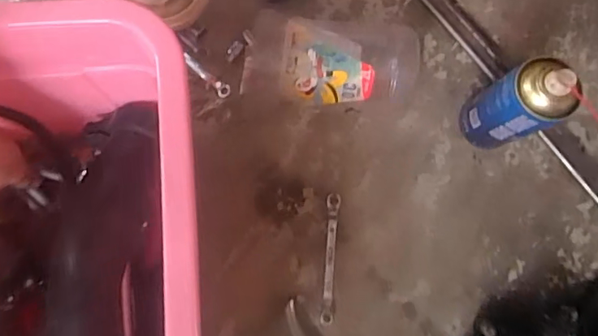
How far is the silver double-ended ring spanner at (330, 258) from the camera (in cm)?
56.9
